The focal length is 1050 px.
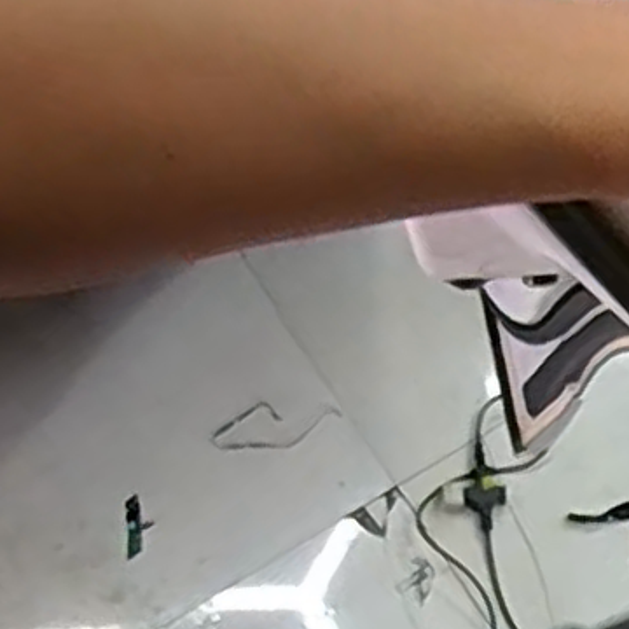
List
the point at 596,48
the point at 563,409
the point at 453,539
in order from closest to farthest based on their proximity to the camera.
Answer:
the point at 596,48 < the point at 563,409 < the point at 453,539

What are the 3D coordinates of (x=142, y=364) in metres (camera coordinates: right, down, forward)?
(-0.251, 0.076, 1.576)

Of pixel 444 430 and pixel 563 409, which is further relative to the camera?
pixel 444 430

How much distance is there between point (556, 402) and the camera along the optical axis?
1102 millimetres

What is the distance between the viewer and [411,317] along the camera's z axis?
1492 millimetres

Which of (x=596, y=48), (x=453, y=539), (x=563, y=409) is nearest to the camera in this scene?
(x=596, y=48)

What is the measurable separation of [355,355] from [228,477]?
25.4 centimetres

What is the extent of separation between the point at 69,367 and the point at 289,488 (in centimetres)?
37.5

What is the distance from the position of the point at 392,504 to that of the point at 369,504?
33 mm

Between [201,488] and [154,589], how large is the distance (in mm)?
155

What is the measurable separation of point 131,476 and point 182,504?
0.283 feet

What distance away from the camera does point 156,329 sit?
5.216 feet

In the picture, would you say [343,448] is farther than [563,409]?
Yes

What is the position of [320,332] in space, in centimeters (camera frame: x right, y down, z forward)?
(1.0, 2.8, 152.9)

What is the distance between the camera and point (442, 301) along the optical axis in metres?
1.475

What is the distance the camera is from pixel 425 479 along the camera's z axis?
145.0cm

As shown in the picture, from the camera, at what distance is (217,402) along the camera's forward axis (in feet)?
5.094

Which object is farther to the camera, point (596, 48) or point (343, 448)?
point (343, 448)

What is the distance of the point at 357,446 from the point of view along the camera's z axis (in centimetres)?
149.1

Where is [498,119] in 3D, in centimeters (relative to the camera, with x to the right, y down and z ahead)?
(3.6, -3.7, 20.5)

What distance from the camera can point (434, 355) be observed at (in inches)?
58.37

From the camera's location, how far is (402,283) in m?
1.487

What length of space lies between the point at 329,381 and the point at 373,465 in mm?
140
